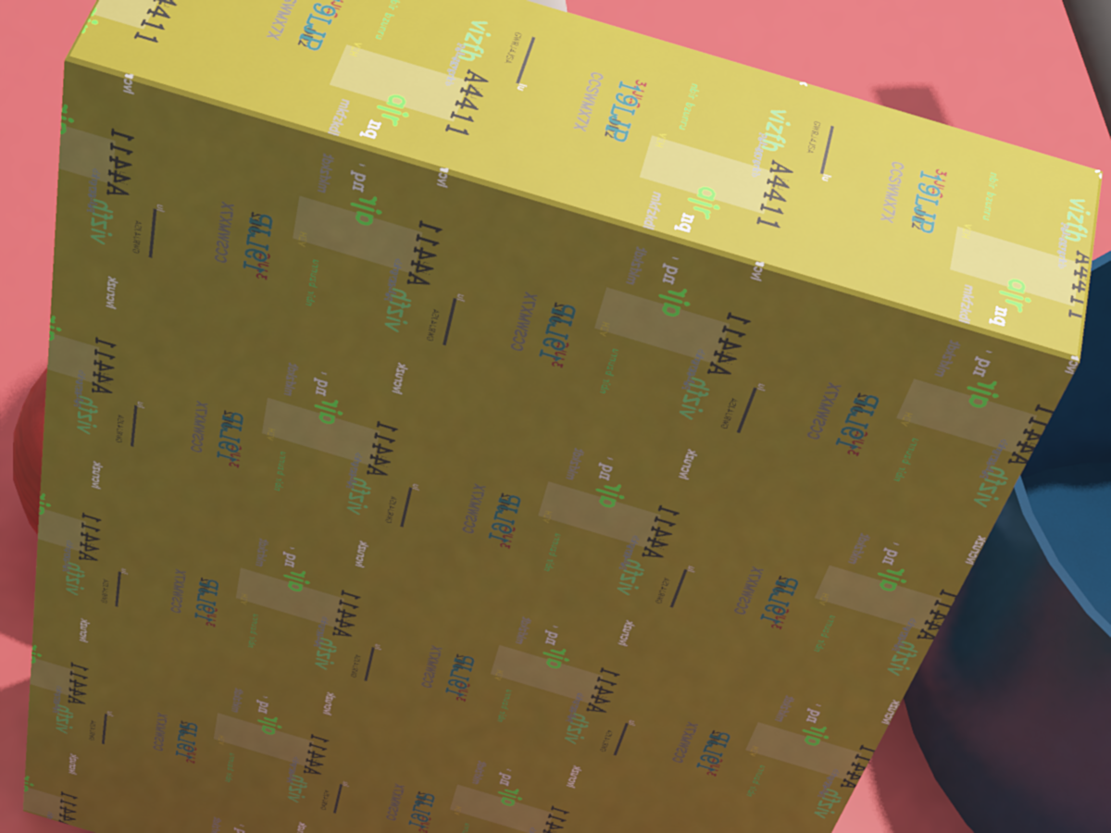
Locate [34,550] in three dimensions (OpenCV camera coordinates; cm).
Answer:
(-15.9, 4.1, 79.0)

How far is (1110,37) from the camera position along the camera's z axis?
839 millimetres

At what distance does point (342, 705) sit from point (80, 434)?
10.6cm

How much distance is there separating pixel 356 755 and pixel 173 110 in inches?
8.59

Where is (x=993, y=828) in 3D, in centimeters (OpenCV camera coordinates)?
(13.2, 12.4, 77.9)

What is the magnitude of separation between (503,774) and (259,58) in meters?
0.222

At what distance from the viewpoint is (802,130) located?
21.15 inches

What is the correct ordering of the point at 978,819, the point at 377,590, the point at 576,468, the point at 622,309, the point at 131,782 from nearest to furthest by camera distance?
1. the point at 622,309
2. the point at 576,468
3. the point at 377,590
4. the point at 131,782
5. the point at 978,819

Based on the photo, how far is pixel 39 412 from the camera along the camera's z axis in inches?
29.47

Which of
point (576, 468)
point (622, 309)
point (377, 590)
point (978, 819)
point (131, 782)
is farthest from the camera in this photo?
point (978, 819)

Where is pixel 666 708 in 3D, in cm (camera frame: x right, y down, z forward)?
(2.7, 7.1, 62.7)

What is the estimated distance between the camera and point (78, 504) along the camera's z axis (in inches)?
24.38

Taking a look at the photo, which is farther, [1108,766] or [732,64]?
[1108,766]

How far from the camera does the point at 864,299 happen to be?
511 millimetres

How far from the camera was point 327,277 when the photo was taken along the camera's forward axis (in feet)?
1.775

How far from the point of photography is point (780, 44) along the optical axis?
1.001 m

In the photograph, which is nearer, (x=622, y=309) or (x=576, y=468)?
(x=622, y=309)

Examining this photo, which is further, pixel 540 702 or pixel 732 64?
pixel 540 702

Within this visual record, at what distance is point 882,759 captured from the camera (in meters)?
0.799

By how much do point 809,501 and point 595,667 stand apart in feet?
0.287

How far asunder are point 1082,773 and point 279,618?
0.244m

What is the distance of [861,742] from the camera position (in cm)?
62.0

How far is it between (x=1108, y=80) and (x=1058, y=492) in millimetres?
140
